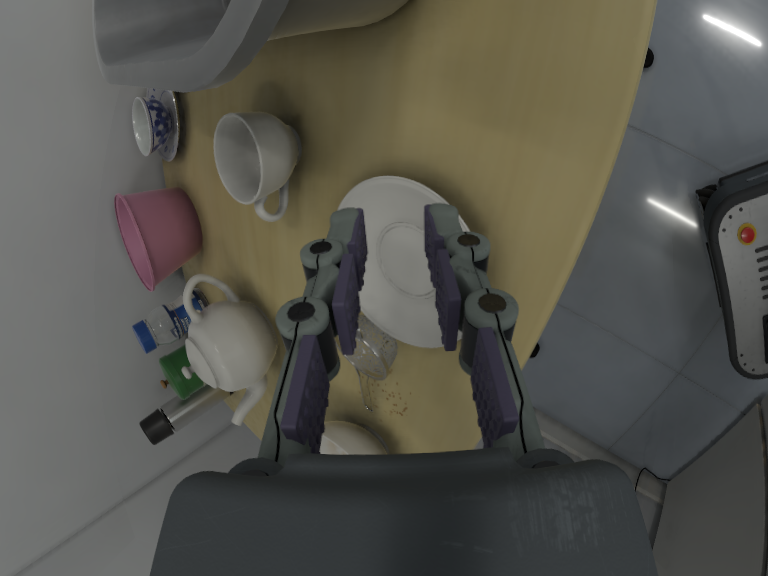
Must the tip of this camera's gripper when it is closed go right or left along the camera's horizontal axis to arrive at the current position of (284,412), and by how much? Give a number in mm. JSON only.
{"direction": "left", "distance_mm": 26}

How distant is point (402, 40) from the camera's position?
0.221 meters

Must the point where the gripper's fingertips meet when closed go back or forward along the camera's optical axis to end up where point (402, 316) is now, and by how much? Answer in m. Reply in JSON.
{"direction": "forward", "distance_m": 0.187}

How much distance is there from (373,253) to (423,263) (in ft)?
0.169

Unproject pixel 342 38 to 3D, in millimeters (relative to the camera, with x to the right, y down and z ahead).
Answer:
(-33, -200, 248)

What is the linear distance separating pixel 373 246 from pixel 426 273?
0.055 metres

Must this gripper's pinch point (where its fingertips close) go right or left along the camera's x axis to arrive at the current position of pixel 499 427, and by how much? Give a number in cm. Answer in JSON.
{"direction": "right", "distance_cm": 2.0}

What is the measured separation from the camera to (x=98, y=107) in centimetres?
44.5

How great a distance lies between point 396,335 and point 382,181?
140mm

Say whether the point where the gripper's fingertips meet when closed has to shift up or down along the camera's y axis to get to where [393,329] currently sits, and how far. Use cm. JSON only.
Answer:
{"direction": "down", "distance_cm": 5.1}

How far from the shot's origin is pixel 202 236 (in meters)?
0.581

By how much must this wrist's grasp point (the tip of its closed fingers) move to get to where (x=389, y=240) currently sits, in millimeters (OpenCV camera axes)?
(0, -26, 167)

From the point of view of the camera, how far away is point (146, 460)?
2.895ft

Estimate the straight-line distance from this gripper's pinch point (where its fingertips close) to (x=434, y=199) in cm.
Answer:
11.9

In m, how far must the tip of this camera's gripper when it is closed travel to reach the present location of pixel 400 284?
0.182

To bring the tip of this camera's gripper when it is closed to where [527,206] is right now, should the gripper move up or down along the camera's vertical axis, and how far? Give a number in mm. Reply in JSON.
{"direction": "up", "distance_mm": 40}

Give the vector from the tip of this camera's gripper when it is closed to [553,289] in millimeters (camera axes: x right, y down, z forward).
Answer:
(112, 14, 97)

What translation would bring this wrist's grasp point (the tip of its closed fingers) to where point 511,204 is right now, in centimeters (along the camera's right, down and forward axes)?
(8.0, -4.2, 9.1)

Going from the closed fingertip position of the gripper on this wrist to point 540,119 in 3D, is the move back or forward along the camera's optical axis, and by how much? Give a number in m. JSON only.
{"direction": "forward", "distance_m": 0.053}

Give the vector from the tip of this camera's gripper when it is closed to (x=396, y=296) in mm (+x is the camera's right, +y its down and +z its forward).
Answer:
(7, 21, 188)
